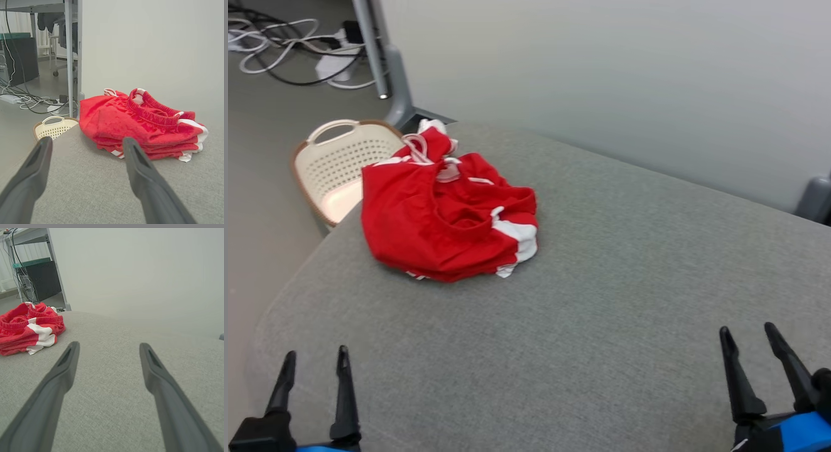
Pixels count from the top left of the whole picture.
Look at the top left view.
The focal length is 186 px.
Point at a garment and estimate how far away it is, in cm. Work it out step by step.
Pixel: (142, 126)
Edge pixels: (78, 120), (206, 127)
Size in pixels = √((206 - 78)² + (127 - 120)²) = 128 px
Actual size ≈ 23.2 cm
Depth = focal length × actual size / size in pixels = 186 × 23.2 / 128 = 33.7 cm
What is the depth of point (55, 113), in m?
1.355
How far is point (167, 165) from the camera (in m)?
0.313
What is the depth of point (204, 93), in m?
0.745
